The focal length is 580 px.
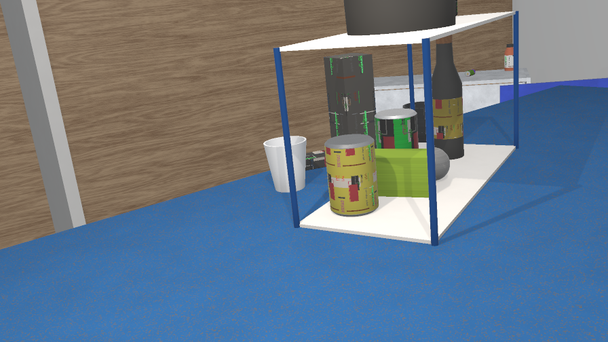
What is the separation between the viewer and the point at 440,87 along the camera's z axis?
41.46 inches

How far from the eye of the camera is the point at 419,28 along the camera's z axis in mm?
814

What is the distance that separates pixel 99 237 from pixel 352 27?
50.4 cm

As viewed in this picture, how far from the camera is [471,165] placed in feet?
3.400

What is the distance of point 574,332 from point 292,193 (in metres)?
0.420

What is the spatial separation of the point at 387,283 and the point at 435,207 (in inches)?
5.10

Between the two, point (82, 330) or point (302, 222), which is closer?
point (82, 330)

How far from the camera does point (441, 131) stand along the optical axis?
3.532 feet

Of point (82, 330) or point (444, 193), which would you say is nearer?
point (82, 330)

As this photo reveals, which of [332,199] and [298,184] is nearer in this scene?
[332,199]

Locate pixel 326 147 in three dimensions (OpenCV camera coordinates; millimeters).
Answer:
(32, -34, 847)

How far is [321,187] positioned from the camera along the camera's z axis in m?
1.022

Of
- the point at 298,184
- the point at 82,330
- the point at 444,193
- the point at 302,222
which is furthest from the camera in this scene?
the point at 298,184

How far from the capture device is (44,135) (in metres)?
2.656

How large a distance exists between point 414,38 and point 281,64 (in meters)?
0.188

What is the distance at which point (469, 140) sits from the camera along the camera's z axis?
1.225 metres

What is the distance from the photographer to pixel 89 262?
806 millimetres

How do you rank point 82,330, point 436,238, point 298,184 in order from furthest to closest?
1. point 298,184
2. point 436,238
3. point 82,330

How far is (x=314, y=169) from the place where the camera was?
3.736ft

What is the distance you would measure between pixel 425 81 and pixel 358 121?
47.6 centimetres

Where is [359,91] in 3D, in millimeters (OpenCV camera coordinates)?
(109, -158, 1144)

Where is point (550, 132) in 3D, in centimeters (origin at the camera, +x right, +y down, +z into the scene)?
(52.1, -8.1, 122.0)

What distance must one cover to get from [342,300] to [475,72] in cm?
224.1
